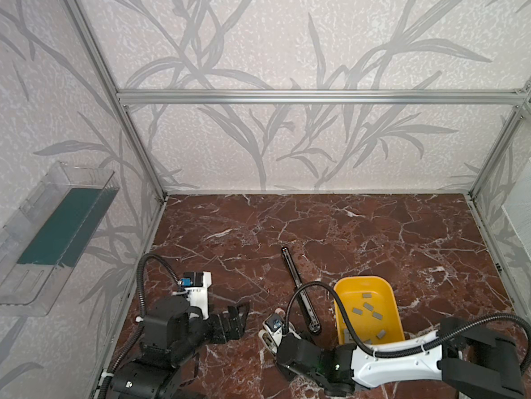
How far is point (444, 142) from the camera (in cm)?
112.3
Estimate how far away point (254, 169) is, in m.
1.201
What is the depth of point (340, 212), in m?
1.183
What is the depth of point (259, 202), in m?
1.215
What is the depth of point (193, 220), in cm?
115.8
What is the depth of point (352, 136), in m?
1.102
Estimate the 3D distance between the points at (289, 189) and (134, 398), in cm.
90.5
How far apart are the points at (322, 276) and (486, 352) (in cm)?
57.2
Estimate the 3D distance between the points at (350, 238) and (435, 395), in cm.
50.3
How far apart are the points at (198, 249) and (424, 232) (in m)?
0.764
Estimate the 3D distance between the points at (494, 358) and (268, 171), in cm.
92.2
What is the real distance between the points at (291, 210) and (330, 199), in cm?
15.0
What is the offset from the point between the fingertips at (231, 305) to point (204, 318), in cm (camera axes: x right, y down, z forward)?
-2.8, -0.1, -10.1
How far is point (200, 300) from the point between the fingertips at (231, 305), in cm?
10.7
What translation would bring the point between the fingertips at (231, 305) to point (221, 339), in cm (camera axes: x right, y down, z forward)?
0.3, 3.9, -10.1
